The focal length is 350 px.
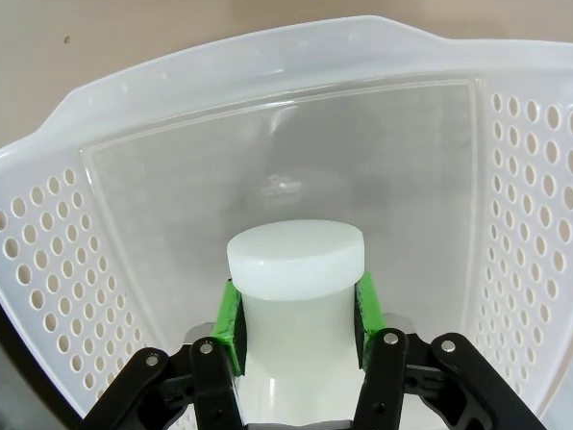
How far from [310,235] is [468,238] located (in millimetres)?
87

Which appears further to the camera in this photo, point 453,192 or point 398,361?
point 453,192

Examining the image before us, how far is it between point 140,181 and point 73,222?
38 millimetres

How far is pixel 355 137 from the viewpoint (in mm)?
144

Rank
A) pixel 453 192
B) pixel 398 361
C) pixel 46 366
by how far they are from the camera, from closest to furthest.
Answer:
1. pixel 398 361
2. pixel 46 366
3. pixel 453 192

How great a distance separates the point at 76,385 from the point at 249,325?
88 mm

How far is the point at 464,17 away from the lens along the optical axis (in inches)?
4.71

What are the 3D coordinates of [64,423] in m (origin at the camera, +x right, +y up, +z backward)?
(-0.195, -0.181, -0.222)

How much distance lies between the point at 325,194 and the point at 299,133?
30mm

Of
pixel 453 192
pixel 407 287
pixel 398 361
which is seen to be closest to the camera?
pixel 398 361

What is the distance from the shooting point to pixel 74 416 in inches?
8.87

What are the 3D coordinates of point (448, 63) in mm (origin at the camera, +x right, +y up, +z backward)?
(38, 36, -71)

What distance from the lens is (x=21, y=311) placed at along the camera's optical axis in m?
0.105

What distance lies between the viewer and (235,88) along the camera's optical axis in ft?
0.235

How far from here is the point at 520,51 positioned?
0.205 ft

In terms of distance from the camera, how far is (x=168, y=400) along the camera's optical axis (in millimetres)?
95

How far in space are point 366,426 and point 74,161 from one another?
0.160 meters

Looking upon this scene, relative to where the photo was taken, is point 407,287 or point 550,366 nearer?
point 550,366

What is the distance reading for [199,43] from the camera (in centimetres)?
13.0

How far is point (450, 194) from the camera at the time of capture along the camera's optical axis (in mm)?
153

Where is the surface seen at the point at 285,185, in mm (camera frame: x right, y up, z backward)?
(-1, 13, -154)

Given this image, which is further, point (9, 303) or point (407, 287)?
point (407, 287)
